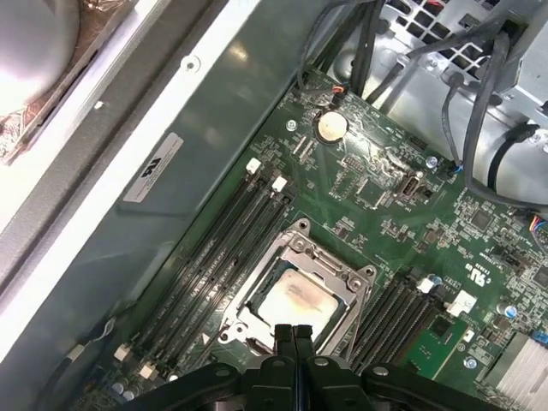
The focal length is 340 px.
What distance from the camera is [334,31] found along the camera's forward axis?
0.250 metres

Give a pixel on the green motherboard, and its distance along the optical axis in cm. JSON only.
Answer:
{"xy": [385, 215], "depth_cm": 23.5}

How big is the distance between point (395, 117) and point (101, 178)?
0.726 feet

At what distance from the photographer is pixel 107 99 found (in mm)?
86

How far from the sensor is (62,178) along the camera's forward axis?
3.35 inches

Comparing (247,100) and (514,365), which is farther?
(514,365)

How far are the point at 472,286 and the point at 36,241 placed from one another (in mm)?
252

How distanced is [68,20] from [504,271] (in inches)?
14.27

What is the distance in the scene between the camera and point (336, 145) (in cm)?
23.7

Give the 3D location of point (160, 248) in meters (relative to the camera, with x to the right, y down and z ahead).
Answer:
(-0.070, 0.025, 0.215)

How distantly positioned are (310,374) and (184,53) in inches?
3.99

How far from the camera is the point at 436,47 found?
0.767 ft

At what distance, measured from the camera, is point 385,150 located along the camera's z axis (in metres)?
0.237

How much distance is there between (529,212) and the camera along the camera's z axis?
0.735 ft

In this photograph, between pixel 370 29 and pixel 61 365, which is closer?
pixel 61 365

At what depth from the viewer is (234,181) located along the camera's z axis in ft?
0.772

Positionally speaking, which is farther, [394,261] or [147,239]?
[394,261]

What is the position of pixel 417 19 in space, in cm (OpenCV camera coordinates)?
(9.9, -13.0, 22.9)
